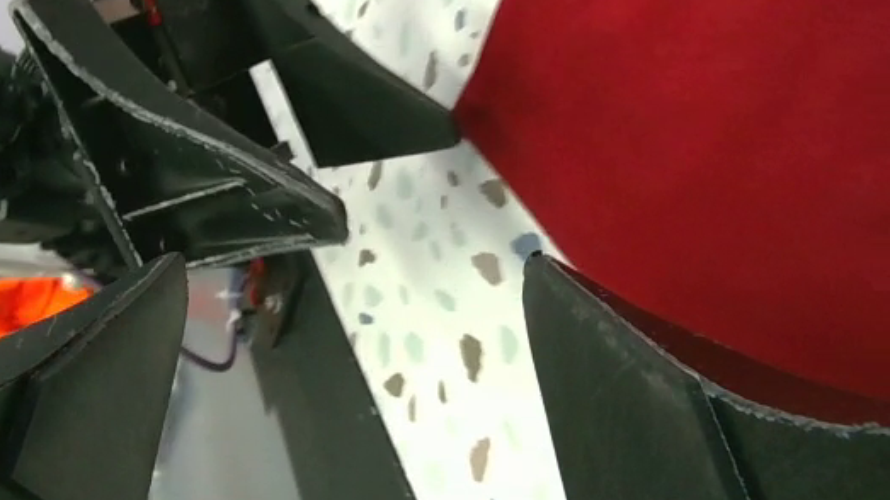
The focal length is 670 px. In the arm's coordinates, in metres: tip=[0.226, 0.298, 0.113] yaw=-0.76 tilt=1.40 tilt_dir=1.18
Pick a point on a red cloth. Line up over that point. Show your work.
Red cloth: at (676, 96)
Where the gripper would land: (667, 296)
Error right in the picture ≈ 0.015 m
Error up in the picture ≈ 0.056 m
Picture right, in the arm's axes = (cos(yaw), sin(yaw)) = (cos(-0.76), sin(-0.76)) = (0.725, -0.689)
Picture up, in the arm's axes = (-sin(yaw), cos(yaw)) = (0.689, 0.725)
Move = error right * picture right + error up * picture up = 0.015 * (0.725, -0.689) + 0.056 * (0.689, 0.725) = (0.049, 0.030) m
Target = tip + move = (0.226, 0.298) + (0.049, 0.030) = (0.275, 0.328) m
Distance to move = sqrt(0.049^2 + 0.030^2) = 0.057 m
Lined up to begin with (within 0.02 m)? 0.057 >= 0.02, so no
